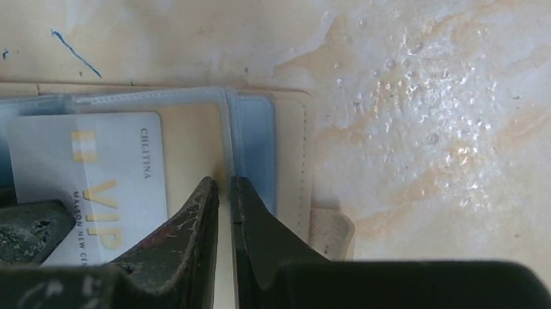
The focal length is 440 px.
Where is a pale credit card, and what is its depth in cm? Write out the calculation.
Location: (87, 157)
Opposite edges: (16, 193), (164, 184)
Apparent size = sqrt((164 - 16)**2 + (193 - 184)**2) = 148 px
Physical size ~ 5.6 cm
Depth = focal length * physical size / apparent size = 440 * 5.6 / 148 = 16.6 cm
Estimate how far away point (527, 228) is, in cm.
14.4
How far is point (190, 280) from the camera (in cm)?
8.0
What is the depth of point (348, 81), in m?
0.143
